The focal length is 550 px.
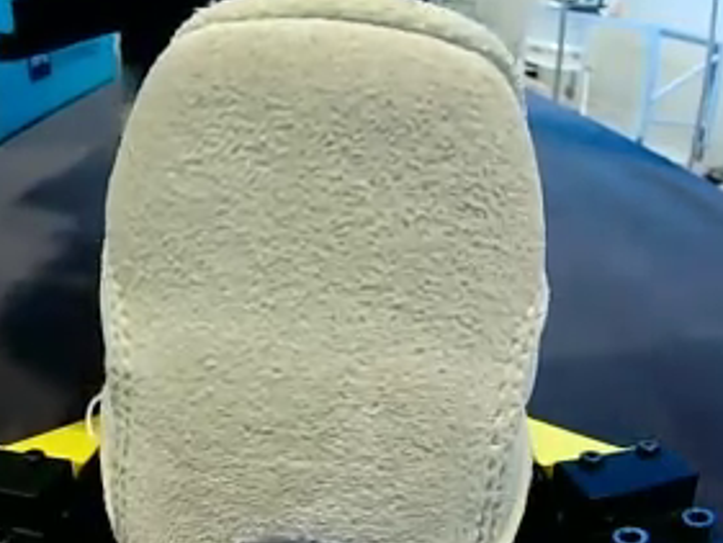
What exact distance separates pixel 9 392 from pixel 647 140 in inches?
141.52

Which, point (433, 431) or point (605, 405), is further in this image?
point (605, 405)

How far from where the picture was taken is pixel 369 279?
7.1 centimetres

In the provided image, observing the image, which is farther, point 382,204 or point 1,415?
point 1,415

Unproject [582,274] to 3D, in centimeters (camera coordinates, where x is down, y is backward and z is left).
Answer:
(0.3, -25.9, -11.2)

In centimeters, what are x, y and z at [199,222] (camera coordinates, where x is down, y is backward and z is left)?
(-0.6, -7.0, 2.2)

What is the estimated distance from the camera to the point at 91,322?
0.631ft

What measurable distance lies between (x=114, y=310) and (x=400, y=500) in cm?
4.9

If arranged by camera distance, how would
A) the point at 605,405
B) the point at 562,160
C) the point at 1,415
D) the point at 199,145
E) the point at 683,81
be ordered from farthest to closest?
the point at 683,81 → the point at 562,160 → the point at 605,405 → the point at 1,415 → the point at 199,145

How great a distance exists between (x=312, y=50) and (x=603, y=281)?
229 mm

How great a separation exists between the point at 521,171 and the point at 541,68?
4.002 m

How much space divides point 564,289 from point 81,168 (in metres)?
0.322

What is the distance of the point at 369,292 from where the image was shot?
0.071 m

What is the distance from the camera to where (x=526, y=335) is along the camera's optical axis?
0.246 ft

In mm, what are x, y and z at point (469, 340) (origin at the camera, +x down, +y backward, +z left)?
(10, -73, -15)

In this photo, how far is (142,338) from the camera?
0.236 ft

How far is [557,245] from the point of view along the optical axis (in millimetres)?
289

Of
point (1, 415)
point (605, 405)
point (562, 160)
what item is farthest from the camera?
point (562, 160)

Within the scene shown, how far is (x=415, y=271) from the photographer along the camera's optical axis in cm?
7.1

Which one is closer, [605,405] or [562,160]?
[605,405]

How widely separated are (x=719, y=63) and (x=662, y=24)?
1.646ft

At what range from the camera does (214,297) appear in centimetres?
7.1

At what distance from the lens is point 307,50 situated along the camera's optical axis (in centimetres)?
6.7
